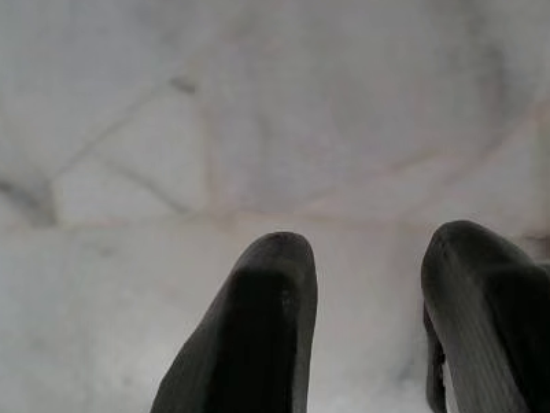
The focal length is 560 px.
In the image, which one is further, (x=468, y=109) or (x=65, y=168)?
(x=65, y=168)

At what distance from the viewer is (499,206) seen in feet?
2.052

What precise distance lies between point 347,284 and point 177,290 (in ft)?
0.688

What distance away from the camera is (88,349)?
72.4 centimetres

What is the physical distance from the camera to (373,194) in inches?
25.79

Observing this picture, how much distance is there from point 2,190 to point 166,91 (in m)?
0.253

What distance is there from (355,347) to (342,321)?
0.113 ft

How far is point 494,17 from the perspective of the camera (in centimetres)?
63.7

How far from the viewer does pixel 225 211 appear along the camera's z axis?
0.692 metres

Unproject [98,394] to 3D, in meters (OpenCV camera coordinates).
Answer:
(-0.219, 0.235, 0.719)

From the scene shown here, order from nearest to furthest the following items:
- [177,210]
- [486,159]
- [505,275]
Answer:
[505,275] → [486,159] → [177,210]

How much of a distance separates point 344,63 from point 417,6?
0.110m

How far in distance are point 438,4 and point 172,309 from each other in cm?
48.9

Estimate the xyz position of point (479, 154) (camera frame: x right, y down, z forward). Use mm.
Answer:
(238, -61, 632)

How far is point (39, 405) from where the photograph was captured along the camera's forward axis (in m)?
0.735

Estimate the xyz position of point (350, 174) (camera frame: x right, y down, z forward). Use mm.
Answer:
(91, -37, 662)

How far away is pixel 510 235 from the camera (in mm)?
623

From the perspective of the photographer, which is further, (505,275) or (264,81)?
(264,81)

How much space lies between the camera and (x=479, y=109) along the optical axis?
635mm

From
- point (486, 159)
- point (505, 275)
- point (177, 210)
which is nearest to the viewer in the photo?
point (505, 275)

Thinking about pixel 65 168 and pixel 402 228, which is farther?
pixel 65 168

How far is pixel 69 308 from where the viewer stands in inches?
28.78

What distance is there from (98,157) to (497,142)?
0.492 meters
